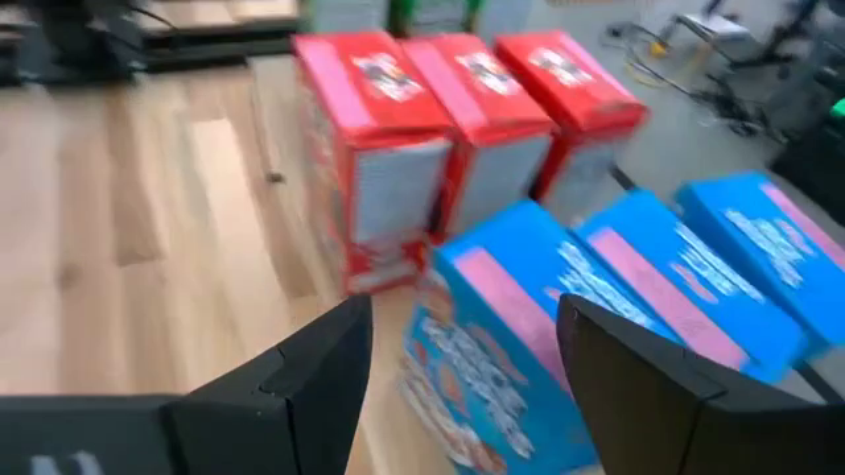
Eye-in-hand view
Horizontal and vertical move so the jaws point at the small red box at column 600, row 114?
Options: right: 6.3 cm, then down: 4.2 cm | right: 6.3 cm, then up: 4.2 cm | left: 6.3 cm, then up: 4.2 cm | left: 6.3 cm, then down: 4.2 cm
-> right: 6.3 cm, then up: 4.2 cm
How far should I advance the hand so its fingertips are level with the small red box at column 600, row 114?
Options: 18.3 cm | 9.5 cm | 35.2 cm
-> 9.5 cm
